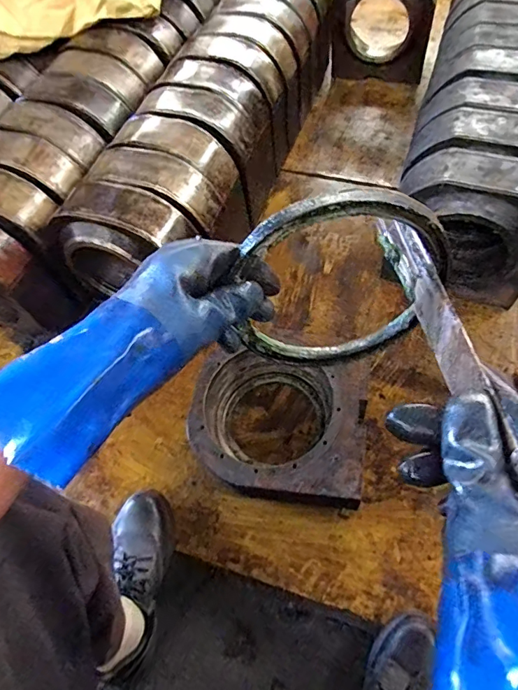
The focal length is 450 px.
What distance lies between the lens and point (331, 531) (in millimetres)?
791

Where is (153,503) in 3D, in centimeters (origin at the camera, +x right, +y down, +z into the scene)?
(-18.3, 27.6, 80.1)

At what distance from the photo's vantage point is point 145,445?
89.4cm

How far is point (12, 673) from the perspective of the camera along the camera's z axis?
0.368m

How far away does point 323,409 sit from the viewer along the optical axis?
34.49 inches

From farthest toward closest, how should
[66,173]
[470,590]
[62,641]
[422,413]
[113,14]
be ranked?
[113,14] → [66,173] → [62,641] → [422,413] → [470,590]

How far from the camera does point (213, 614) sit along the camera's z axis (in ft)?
2.458

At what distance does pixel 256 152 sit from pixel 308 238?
0.280 meters

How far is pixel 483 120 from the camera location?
78.9 cm

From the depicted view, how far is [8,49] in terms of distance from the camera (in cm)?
106.3

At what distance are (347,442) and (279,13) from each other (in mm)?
1072

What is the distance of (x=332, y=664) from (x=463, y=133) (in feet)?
2.996

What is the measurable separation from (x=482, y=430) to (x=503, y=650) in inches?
4.32

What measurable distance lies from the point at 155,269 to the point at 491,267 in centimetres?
79.0

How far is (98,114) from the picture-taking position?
101.7 centimetres

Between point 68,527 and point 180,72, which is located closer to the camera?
point 68,527

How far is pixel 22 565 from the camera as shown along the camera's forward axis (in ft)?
1.284

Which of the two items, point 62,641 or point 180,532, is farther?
point 180,532

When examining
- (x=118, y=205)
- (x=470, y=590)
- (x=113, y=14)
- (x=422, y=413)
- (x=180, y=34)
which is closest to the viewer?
(x=470, y=590)

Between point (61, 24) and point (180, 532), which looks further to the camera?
point (61, 24)

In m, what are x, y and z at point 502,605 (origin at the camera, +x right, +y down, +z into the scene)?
(0.125, 0.134, 0.227)

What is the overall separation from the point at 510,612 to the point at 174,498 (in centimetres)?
69.0

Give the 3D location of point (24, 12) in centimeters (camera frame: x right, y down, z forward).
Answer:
(-52.8, -75.0, 102.8)
